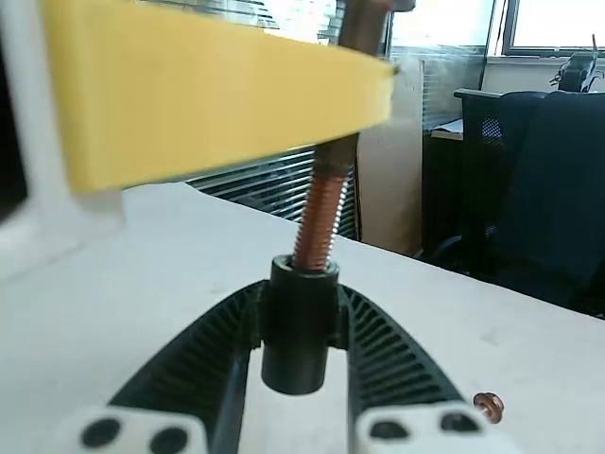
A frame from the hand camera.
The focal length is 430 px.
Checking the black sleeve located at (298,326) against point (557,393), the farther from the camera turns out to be point (557,393).
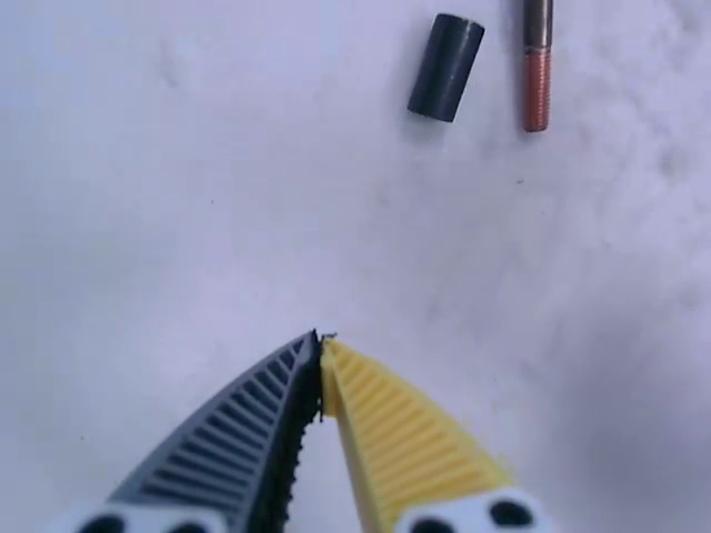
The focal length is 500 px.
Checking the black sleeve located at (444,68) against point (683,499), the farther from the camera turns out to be point (683,499).
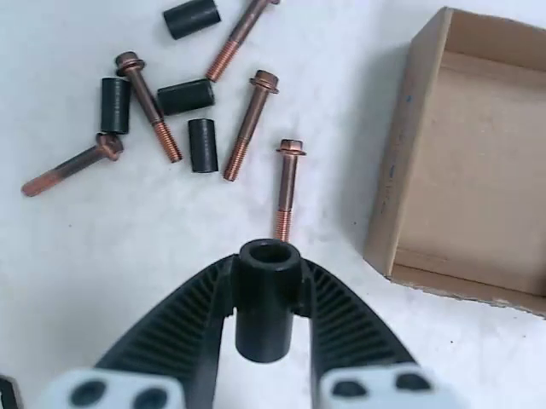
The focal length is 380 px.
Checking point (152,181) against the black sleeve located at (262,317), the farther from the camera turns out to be point (152,181).
